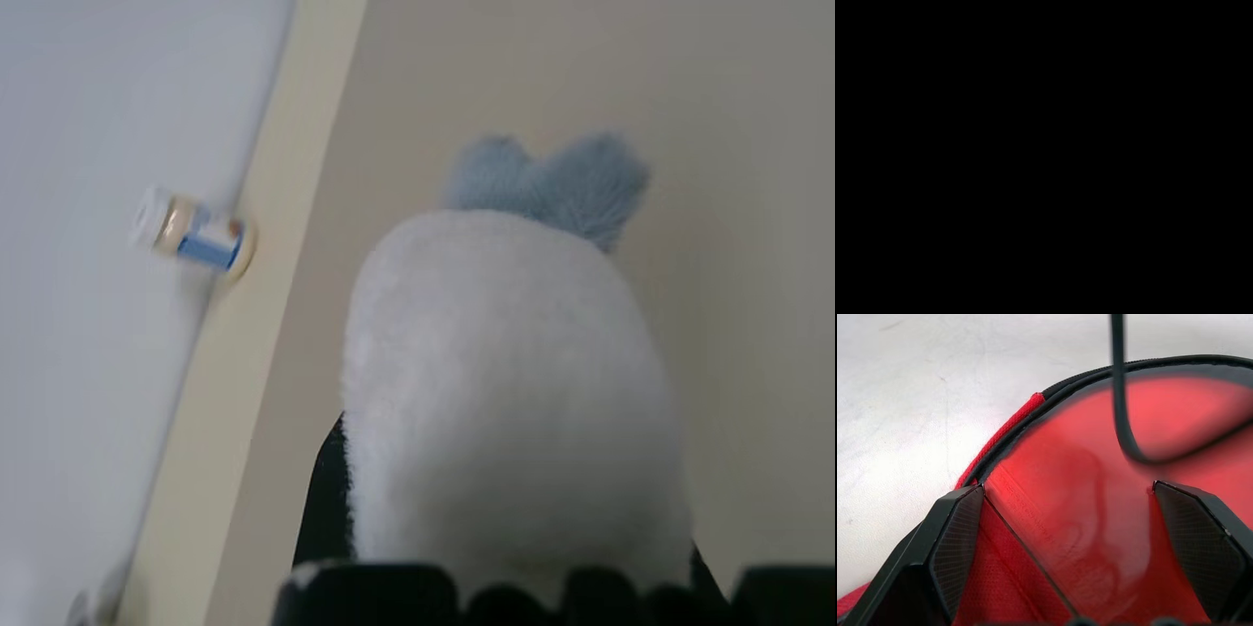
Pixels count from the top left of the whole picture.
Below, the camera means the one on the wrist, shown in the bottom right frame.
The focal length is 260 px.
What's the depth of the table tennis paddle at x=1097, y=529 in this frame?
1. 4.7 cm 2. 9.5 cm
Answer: 2
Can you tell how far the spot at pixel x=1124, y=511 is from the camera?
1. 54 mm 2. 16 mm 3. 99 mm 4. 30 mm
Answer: 3
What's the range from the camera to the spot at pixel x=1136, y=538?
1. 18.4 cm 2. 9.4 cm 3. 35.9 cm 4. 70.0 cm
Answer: 2
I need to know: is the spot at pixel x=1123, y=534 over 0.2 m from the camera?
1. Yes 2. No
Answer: 2
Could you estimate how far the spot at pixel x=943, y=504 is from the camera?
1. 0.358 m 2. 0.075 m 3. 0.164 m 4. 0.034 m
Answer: 2
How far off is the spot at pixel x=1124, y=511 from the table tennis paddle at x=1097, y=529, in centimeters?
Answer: 1.3 cm
